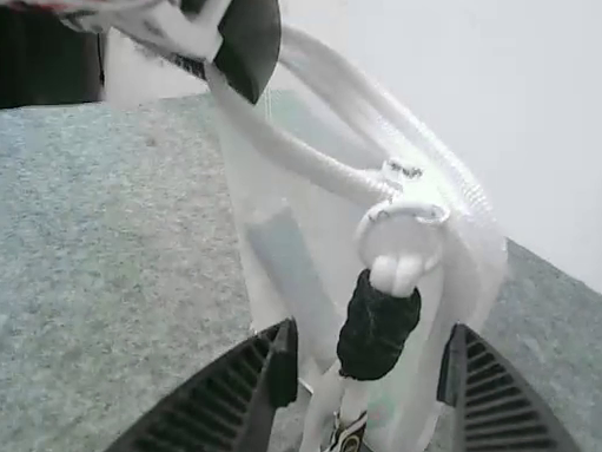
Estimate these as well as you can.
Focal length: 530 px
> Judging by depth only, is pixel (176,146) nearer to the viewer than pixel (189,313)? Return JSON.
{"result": false}
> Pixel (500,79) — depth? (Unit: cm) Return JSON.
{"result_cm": 47.6}
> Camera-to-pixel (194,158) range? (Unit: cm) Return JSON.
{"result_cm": 49.2}
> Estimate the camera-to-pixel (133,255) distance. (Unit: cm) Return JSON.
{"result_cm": 37.7}
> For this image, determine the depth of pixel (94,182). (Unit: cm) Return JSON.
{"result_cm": 43.8}
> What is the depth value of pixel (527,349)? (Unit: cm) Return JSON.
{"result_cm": 37.4}
